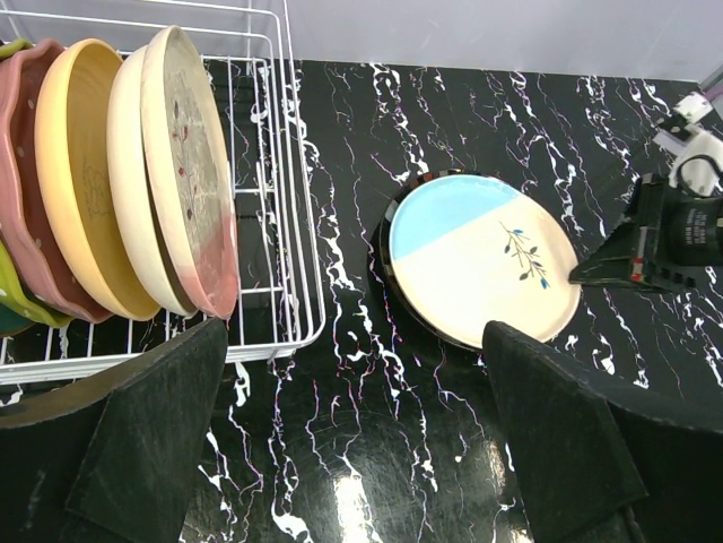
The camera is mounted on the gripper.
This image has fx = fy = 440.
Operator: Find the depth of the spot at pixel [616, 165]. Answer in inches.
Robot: 24.6 in, roughly.
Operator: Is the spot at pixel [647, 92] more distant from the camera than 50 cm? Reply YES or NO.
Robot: YES
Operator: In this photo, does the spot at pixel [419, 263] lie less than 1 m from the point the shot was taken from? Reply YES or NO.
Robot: YES
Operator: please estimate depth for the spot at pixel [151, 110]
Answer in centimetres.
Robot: It's 23.8 cm away.
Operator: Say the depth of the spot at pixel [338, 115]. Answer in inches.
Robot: It's about 21.5 in away.
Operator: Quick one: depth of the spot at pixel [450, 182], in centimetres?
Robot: I'd estimate 49.2 cm.
